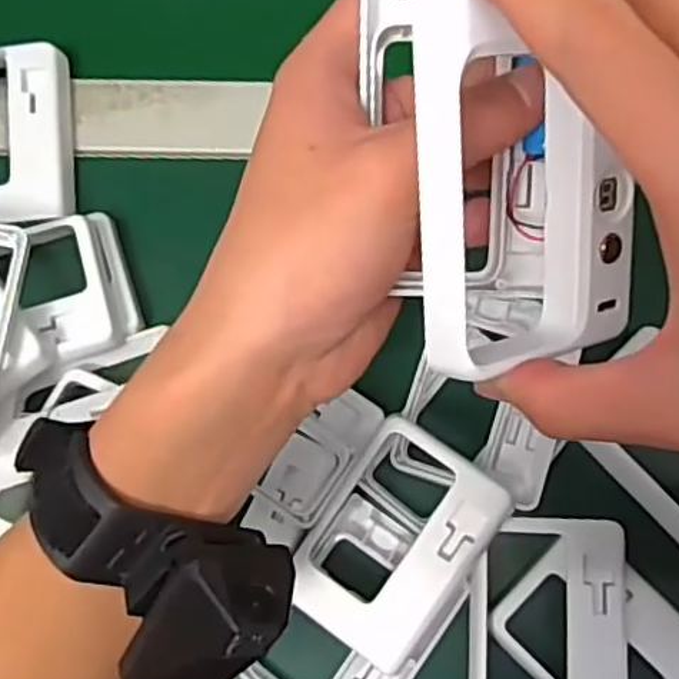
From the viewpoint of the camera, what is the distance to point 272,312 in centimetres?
21.6

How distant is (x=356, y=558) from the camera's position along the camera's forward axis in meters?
0.381

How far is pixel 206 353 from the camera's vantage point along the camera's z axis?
223mm

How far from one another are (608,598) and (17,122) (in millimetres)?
354

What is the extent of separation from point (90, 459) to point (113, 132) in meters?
0.239

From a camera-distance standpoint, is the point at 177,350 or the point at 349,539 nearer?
the point at 177,350

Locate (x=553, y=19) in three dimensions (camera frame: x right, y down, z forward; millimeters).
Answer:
(42, -63, 165)

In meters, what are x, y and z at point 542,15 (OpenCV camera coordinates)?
(0.040, -0.064, 0.166)

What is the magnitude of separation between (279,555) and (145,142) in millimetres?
267

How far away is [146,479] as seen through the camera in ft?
0.784

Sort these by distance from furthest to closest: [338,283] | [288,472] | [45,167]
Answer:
[45,167]
[288,472]
[338,283]

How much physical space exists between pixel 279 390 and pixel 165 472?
0.041 m

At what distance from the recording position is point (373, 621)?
1.152ft

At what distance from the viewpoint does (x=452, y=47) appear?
18.5 centimetres

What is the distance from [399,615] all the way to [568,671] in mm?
74

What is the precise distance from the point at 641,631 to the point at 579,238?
0.221 meters

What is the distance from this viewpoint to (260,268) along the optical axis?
0.716ft

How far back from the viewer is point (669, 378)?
0.603 ft

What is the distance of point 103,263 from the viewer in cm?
39.5

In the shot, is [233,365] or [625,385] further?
[233,365]

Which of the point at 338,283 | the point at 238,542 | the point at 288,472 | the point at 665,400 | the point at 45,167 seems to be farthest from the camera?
the point at 45,167

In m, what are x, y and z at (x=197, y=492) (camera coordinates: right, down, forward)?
(-0.042, 0.046, 0.251)
